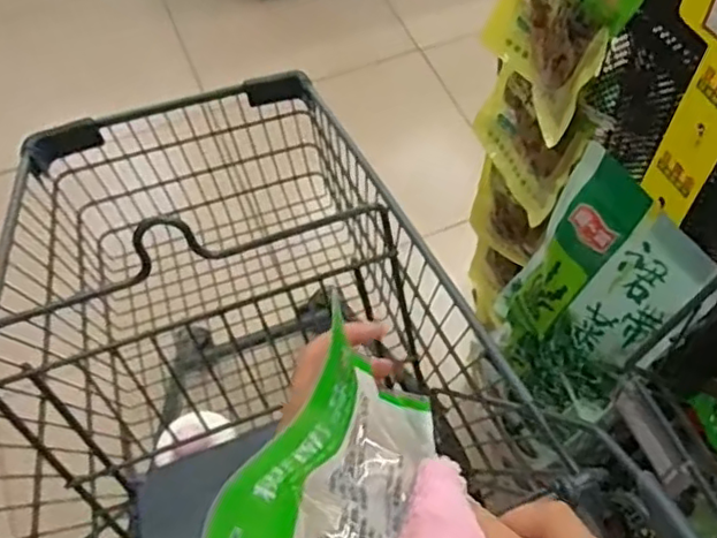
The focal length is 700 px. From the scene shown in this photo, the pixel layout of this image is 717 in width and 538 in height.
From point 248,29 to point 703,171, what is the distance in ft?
6.027

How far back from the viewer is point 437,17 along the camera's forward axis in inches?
81.38

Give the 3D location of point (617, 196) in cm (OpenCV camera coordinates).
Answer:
(22.9, -6.4, 58.1)

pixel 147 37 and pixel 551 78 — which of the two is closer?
pixel 551 78

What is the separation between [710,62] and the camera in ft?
1.436

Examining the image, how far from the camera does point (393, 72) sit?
212.1cm

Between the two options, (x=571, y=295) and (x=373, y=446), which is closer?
(x=373, y=446)

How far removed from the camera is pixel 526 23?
0.650 m

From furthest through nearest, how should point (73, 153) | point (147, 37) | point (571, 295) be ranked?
point (147, 37) > point (73, 153) > point (571, 295)

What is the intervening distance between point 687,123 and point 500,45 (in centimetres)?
25.5

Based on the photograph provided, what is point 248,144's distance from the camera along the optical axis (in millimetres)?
1072

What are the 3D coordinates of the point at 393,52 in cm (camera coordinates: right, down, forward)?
(11.7, -65.0, 209.4)

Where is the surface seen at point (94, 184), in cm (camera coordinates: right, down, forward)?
(-35.2, -11.7, 104.8)

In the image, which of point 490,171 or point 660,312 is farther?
point 490,171

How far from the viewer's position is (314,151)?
1116 mm

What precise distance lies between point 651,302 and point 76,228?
0.794 meters

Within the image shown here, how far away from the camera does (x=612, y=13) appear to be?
0.526 m

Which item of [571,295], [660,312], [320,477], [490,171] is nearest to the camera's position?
[320,477]

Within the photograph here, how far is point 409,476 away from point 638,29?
1.284 feet

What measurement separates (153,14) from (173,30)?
0.227 ft

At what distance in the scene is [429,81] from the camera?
2144 mm

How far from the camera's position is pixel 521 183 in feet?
2.470

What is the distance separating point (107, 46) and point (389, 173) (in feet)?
2.843
